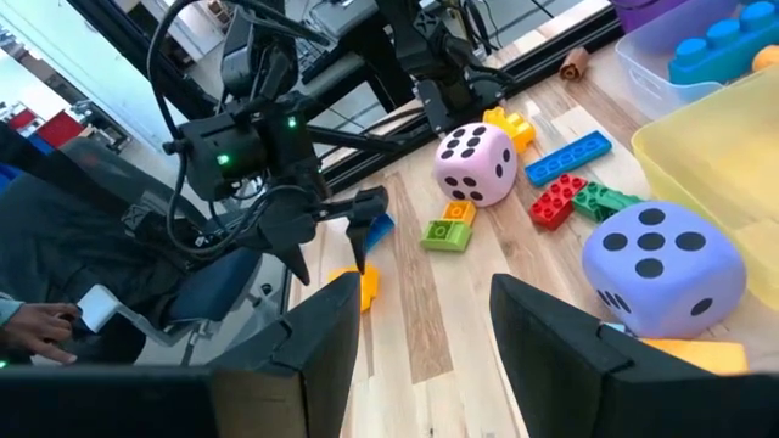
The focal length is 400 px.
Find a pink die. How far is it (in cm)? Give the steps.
Location: (475, 153)
Edge pixels: (435, 164), (516, 164)
Apparent size = 516 - 435 = 81 px
Real size ≈ 10.3 cm
Distance from the camera = focal length * real size / apparent size = 400 * 10.3 / 81 = 50.9 cm
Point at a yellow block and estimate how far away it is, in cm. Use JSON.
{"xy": [715, 357], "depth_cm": 26.2}
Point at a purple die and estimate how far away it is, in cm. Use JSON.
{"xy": [661, 260], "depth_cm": 27.3}
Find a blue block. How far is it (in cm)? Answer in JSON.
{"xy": [590, 146], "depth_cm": 46.6}
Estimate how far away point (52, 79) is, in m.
3.481
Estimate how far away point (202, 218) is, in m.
1.749
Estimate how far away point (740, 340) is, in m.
0.287
